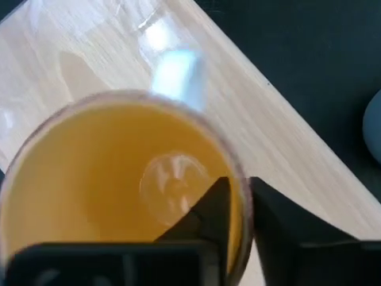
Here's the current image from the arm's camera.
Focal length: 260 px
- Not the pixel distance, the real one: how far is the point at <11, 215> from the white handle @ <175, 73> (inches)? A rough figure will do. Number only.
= 5
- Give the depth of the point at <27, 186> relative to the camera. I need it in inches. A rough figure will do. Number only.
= 4
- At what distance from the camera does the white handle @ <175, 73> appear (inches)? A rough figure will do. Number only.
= 8
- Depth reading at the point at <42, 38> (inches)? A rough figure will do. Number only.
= 8
